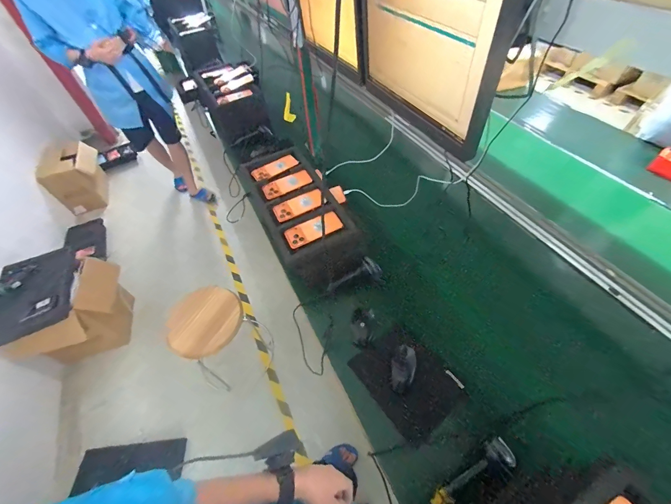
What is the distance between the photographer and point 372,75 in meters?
0.689

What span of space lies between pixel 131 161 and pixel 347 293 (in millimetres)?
2282

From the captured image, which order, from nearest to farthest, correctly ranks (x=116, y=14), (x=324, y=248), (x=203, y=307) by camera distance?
(x=324, y=248) < (x=203, y=307) < (x=116, y=14)

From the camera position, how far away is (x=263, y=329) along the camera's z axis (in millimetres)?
1455

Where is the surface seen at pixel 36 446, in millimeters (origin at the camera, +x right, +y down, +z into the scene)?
(-1195, 777, 1145)

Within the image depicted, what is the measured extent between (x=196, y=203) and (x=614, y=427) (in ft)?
7.033

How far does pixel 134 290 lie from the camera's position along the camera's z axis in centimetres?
185.7

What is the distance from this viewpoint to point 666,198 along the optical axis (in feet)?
3.471

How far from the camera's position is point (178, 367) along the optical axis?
1.379 metres

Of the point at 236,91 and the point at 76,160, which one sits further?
the point at 76,160

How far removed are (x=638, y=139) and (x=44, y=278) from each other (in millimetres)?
2622

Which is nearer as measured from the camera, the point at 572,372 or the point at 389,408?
the point at 572,372

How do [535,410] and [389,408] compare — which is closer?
[535,410]

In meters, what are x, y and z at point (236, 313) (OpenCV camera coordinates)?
(-0.385, 0.238, 1.114)

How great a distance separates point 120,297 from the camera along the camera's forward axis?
4.263ft

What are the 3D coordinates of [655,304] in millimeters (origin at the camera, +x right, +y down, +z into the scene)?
(783, 127, 701)

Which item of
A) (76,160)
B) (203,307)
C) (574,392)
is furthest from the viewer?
(76,160)

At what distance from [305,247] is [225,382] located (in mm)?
986

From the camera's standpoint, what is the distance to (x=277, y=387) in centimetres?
134.4

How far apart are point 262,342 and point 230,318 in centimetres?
39.9

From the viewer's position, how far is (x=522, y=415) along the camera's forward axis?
22.56 inches

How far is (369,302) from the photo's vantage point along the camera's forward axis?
80.6 cm

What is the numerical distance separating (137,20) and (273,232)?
1517mm
